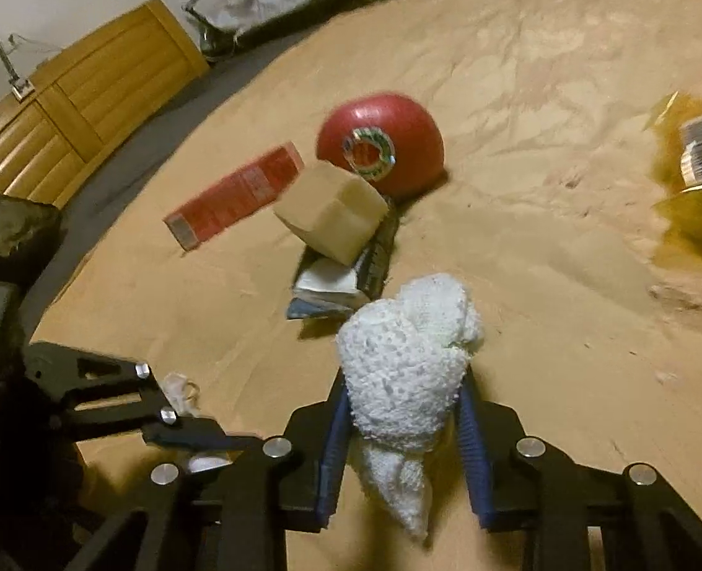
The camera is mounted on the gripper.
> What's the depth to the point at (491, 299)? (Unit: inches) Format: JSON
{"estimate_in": 6.4}
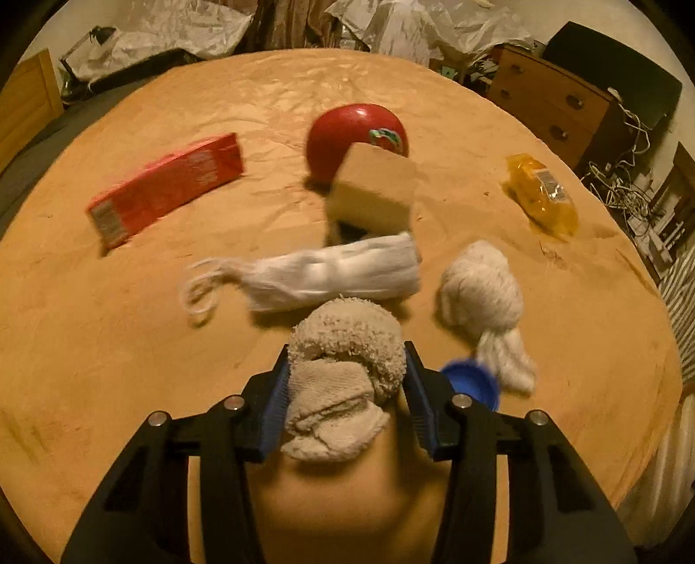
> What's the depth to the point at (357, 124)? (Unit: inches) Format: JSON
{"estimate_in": 5.8}
